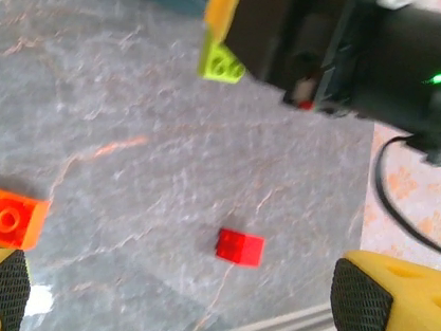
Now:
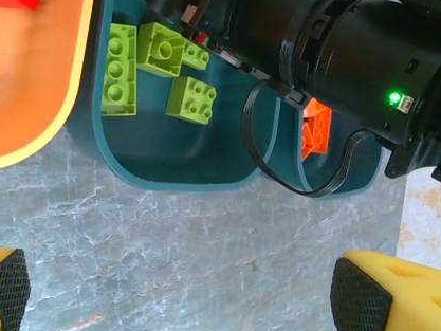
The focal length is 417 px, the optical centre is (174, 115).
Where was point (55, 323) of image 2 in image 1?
[110, 135]
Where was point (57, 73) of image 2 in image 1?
out of view
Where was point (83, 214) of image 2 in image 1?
[128, 46]
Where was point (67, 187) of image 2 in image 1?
[116, 21]
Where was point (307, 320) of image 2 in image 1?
[301, 191]
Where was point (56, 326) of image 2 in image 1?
[110, 138]
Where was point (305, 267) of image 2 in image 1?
[299, 142]
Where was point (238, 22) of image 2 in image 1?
moved
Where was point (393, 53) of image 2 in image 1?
out of view
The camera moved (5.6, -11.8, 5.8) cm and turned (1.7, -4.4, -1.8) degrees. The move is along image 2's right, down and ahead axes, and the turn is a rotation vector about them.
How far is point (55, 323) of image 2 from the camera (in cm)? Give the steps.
Match in image 1: (110, 135)
Lens distortion: small
With the camera's turn undone = (110, 135) rotated by (-1.7, 4.4, 1.8) degrees = (142, 146)
Disparity in y = 146 - 323 = -177 px
Pixels from centre = 146 - 115 = 31 px
Depth = (focal length * move down - pixels from centre * move ahead) / disparity = (417 * (-11.8) - 31 * 5.8) / (-177) = (-4920.6 - 179.8) / (-177) = -5100.4 / (-177) = 28.8 cm
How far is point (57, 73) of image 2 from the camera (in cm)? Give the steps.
Match in image 1: out of view, so can't triangulate
Depth ~ 22.3 cm
